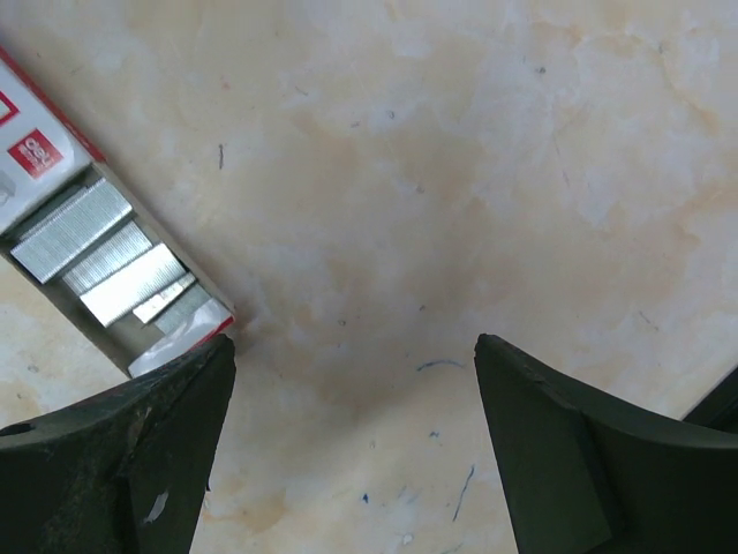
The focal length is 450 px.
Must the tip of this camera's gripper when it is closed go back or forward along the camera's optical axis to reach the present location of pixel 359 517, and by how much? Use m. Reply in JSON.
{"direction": "forward", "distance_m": 0.022}

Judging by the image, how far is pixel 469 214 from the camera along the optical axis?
0.16 metres

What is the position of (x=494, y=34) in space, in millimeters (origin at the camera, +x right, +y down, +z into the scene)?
(41, -82, 148)

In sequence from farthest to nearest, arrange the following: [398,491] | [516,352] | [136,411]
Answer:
[398,491] > [516,352] > [136,411]

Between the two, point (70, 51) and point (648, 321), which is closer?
point (70, 51)

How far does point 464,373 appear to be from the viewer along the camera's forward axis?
16.8 cm

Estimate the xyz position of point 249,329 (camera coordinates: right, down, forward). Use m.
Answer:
(-0.040, 0.016, 0.152)

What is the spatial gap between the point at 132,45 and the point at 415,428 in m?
0.16

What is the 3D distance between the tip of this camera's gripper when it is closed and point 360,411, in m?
0.03

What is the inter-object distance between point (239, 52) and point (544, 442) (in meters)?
0.14

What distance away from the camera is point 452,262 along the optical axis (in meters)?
0.16

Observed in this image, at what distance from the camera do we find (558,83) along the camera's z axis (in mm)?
155

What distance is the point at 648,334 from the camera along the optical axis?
0.18m

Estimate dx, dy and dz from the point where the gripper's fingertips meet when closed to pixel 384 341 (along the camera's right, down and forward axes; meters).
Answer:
(0.009, 0.001, 0.012)

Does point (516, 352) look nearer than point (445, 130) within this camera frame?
Yes

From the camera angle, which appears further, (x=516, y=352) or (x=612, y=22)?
(x=612, y=22)

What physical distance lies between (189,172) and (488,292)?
0.11 m

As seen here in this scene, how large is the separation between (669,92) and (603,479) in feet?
0.50

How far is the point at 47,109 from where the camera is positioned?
0.398 ft

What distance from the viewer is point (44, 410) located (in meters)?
0.14

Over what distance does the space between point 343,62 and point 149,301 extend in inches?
3.83

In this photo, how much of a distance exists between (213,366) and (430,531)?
0.11 metres

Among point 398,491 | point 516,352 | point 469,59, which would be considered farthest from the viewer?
point 398,491

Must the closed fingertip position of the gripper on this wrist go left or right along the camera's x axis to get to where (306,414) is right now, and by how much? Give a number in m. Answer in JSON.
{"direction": "left", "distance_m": 0.019}

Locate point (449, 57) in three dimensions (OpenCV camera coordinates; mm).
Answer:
(26, -73, 147)

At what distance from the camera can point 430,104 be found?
149 millimetres

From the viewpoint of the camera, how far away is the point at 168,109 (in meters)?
0.14
